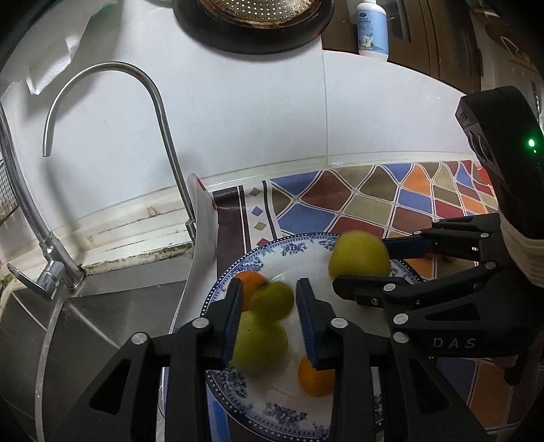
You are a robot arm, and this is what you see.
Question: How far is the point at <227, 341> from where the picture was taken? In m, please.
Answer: 0.069

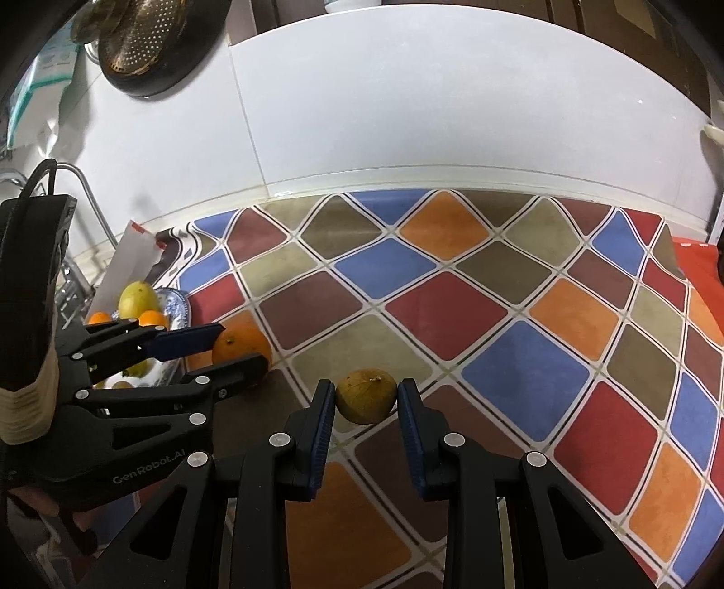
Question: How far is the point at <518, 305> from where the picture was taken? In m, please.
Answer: 0.192

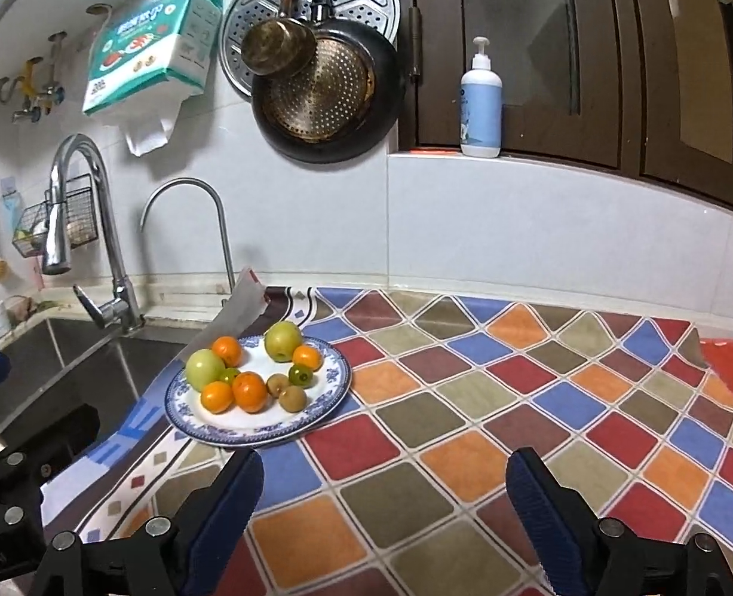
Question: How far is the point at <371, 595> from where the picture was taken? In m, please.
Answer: 0.181

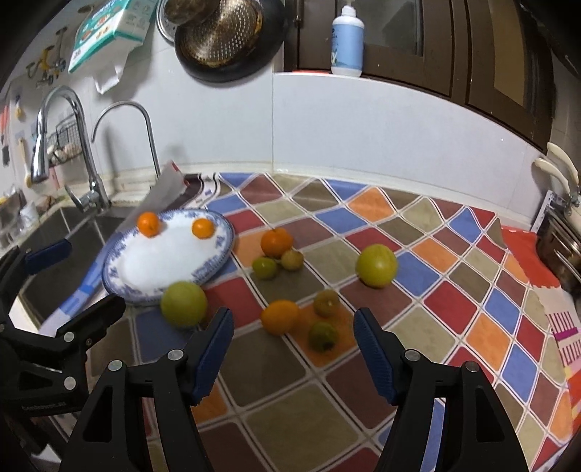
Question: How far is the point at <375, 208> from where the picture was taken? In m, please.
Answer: 0.404

